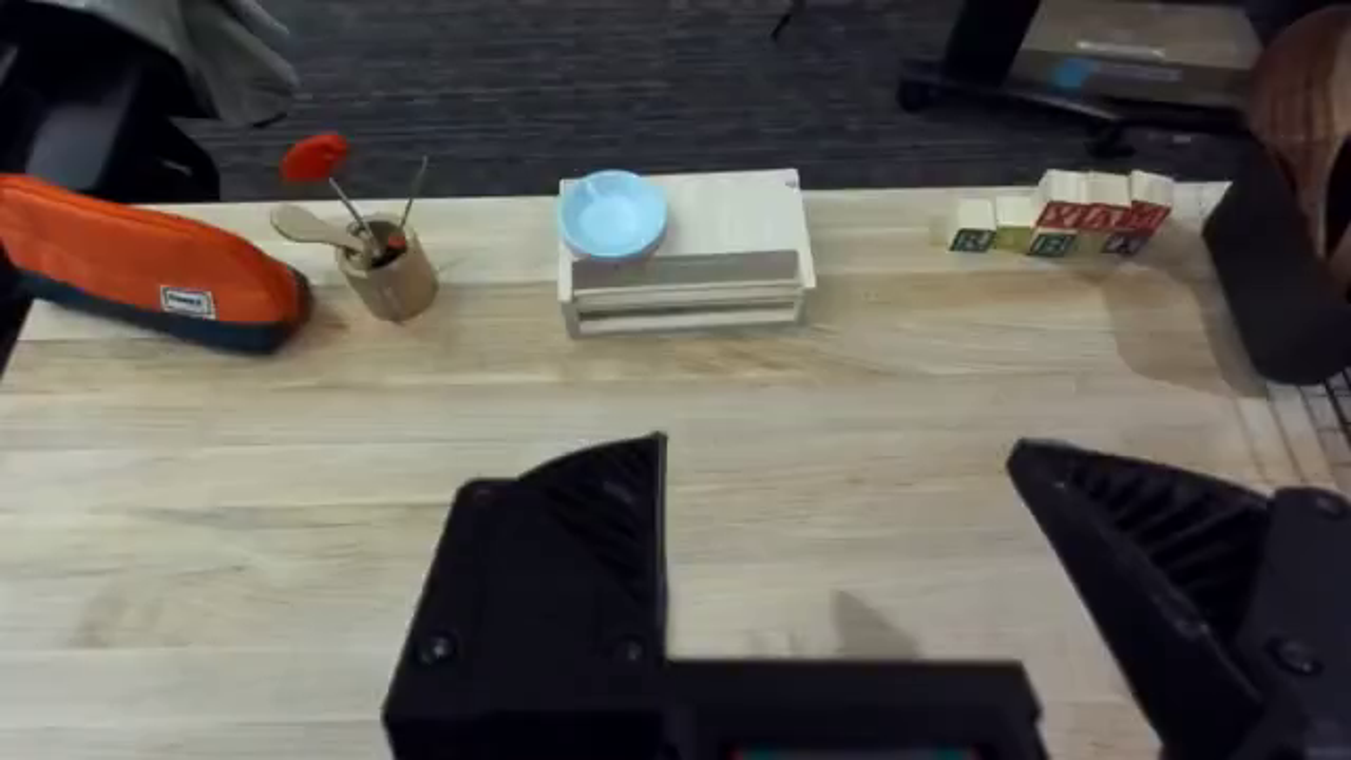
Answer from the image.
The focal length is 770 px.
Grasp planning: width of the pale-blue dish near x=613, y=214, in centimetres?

7.7

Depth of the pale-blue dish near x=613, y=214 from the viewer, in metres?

0.566

